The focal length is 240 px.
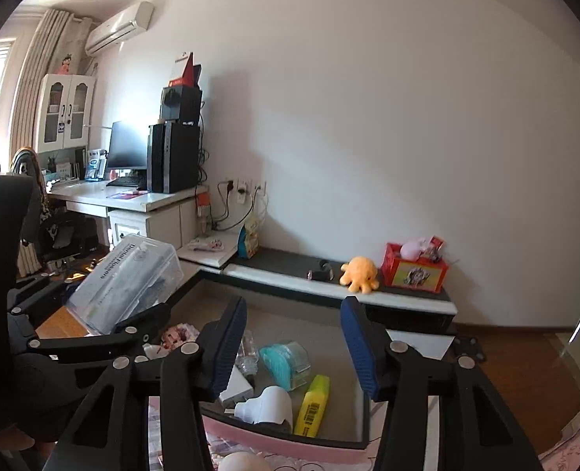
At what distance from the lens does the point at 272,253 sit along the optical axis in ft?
4.505

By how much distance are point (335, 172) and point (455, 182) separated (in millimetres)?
709

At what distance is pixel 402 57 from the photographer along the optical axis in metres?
0.976

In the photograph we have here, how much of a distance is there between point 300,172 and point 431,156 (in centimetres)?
73.9

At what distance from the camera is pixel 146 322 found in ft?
0.402

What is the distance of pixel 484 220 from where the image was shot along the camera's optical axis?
112.5 cm

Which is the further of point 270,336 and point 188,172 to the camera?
point 188,172

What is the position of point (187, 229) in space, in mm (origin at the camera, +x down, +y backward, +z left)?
(-36, -1264, 570)

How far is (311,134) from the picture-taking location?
3.993 ft

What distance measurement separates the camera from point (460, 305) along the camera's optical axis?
1302 millimetres

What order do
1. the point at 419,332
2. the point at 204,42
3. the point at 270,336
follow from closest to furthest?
the point at 270,336
the point at 419,332
the point at 204,42

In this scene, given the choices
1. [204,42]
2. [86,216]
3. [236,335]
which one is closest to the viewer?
[236,335]

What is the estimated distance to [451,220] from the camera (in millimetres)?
1180

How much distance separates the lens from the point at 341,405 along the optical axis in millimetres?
226

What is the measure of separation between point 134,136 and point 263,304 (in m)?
1.520

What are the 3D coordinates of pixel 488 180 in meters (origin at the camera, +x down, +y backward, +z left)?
(-0.342, -1.056, -1.180)

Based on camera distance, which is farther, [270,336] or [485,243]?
[485,243]

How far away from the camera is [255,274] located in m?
1.130

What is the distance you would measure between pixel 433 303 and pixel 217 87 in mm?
1702

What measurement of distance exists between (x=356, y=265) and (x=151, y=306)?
103.8 centimetres

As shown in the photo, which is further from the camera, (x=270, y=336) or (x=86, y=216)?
(x=86, y=216)

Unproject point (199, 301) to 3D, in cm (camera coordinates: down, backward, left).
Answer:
(11.0, -37.7, 15.3)

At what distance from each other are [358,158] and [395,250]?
53.4 cm
